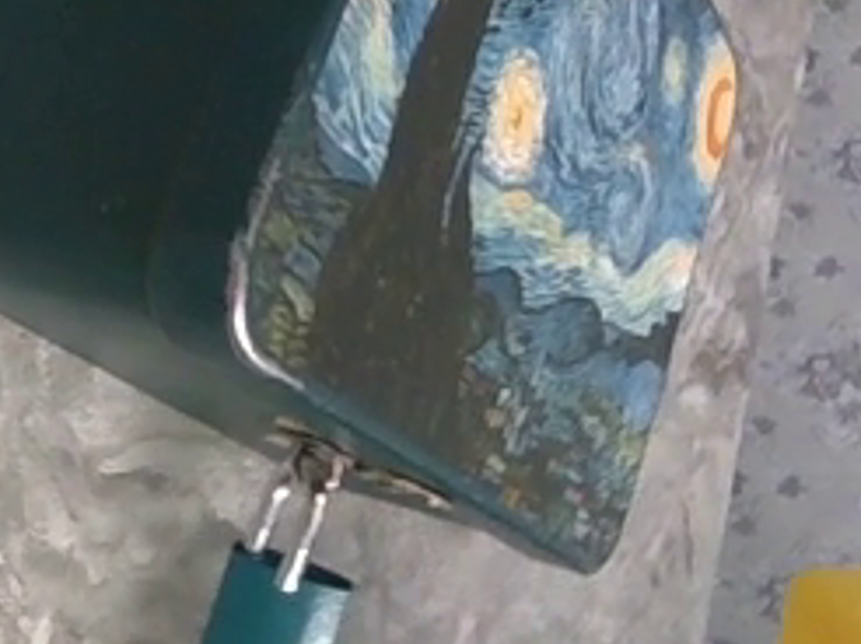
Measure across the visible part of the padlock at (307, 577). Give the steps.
True size ≈ 2.5 cm
Endpoints: (231, 551), (350, 593)
Size in the image = √((350 - 231)² + (593 - 551)²) = 126 px
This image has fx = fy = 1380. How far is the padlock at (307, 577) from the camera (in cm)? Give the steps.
Depth = focal length × true size / size in the image = 1380 × 2.5 / 126 = 27.4 cm
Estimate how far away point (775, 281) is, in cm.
74.0
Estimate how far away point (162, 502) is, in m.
0.29
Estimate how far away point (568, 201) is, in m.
0.26
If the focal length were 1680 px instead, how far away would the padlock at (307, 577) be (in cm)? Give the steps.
Depth = focal length × true size / size in the image = 1680 × 2.5 / 126 = 33.3 cm
